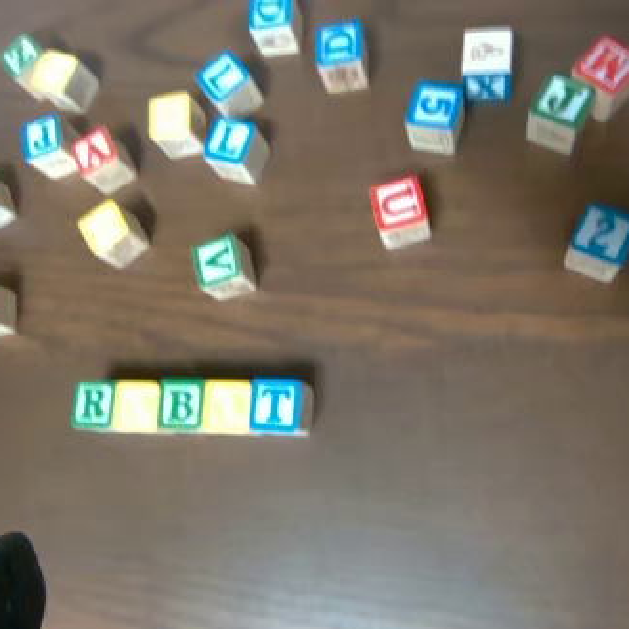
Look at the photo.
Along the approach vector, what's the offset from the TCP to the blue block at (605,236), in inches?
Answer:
10.4 in.
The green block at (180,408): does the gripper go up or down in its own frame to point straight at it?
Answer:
Down.
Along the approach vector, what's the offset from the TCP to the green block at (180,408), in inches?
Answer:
10.0 in.
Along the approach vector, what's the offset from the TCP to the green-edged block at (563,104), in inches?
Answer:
12.5 in.
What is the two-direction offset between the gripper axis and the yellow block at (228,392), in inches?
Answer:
Left by 2.6 in / down by 4.4 in.
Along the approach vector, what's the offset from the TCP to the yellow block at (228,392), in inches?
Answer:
10.0 in.
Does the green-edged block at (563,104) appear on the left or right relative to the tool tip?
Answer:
Right.
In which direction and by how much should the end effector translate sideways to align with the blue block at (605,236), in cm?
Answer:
Right by 14.8 cm.
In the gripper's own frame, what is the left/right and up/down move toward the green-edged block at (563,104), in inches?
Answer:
Right by 5.2 in / up by 1.9 in.
